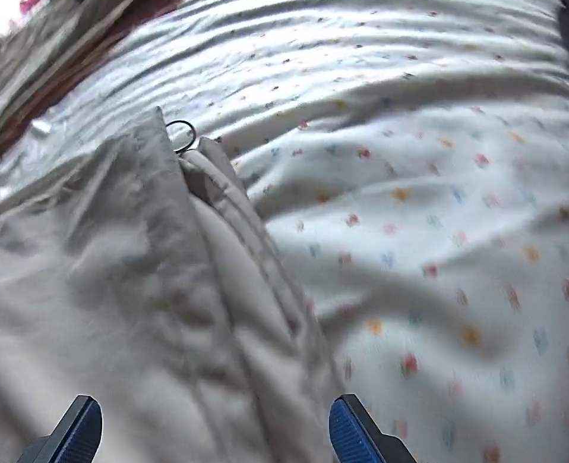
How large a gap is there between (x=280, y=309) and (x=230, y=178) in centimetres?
10.0

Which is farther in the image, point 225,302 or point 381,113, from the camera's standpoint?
point 381,113

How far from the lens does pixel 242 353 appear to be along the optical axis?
155mm

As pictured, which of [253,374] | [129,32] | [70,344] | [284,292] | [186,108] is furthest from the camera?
[129,32]

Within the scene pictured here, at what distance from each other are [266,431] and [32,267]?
0.241 metres

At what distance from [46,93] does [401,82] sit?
77.0 cm

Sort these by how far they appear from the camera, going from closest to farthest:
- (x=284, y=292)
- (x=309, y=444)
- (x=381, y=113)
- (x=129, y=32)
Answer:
(x=309, y=444) < (x=284, y=292) < (x=381, y=113) < (x=129, y=32)

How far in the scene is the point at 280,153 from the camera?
244 mm

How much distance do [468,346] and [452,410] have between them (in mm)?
28

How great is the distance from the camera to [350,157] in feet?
0.719

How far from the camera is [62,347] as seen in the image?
7.72 inches

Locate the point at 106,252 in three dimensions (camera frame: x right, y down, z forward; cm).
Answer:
(-11.5, 1.1, 21.8)

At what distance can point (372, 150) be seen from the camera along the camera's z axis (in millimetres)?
216

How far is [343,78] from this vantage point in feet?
0.884

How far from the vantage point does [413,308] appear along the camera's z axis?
0.520 feet

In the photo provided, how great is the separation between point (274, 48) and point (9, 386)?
38.0 cm

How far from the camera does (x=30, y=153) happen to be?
0.568 m

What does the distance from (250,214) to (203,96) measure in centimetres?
21.2

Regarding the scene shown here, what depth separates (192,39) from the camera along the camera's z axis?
18.13 inches

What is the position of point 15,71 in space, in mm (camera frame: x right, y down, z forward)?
(-863, -618, 932)

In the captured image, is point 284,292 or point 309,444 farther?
point 284,292

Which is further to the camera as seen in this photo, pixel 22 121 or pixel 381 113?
pixel 22 121

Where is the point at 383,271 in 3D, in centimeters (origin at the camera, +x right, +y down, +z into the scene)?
(4.8, 1.8, 17.4)
